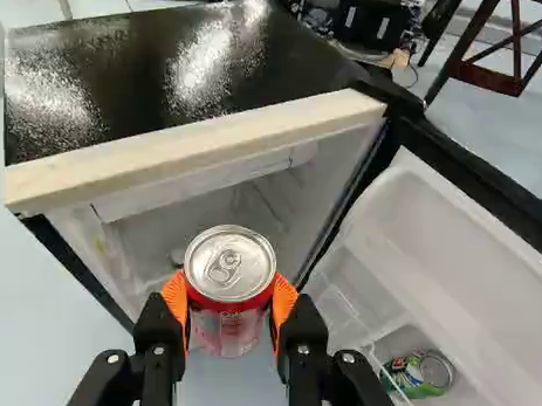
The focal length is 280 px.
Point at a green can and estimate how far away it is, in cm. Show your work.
Pixel: (420, 374)
Opposite edges: (417, 350), (417, 398)
Size in pixels = 398 − 350 = 48 px
Actual size ≈ 7.5 cm
Distance from the camera = focal length × actual size / size in pixels = 280 × 7.5 / 48 = 43.8 cm
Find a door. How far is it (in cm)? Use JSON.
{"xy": [502, 295], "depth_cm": 32.6}
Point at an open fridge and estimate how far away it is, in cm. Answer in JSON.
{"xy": [187, 67], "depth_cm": 38.7}
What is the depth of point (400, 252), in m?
0.42
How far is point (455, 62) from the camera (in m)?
1.53
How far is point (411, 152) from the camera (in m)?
0.36
